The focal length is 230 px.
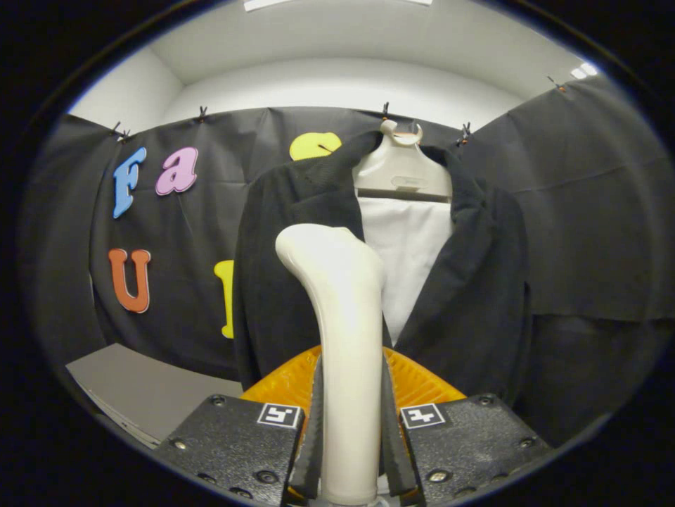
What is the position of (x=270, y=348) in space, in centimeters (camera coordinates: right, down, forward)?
(-8.1, 12.5, 23.5)

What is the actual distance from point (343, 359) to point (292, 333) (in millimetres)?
142

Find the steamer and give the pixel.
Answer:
(344, 338)

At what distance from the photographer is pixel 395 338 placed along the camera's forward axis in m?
0.21

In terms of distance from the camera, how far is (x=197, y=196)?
69.8cm

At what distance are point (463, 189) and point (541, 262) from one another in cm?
40.9

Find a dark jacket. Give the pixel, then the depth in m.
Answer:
[477, 282], 0.216 m

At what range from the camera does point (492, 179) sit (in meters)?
0.58

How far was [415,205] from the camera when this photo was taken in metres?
0.24

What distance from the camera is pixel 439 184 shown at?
0.26 meters

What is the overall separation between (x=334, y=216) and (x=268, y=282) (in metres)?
0.11

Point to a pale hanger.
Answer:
(401,172)

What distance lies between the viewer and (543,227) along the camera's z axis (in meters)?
0.39

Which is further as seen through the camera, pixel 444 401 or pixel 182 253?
pixel 182 253

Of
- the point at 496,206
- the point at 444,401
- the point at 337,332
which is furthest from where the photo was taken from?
the point at 496,206

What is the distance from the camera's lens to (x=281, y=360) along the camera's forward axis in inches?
8.94

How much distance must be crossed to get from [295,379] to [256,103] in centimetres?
108.6

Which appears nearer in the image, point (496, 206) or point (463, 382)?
point (463, 382)

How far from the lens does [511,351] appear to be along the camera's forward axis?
203 millimetres

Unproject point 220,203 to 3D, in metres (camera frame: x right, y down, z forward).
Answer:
(-0.418, -0.200, 0.709)
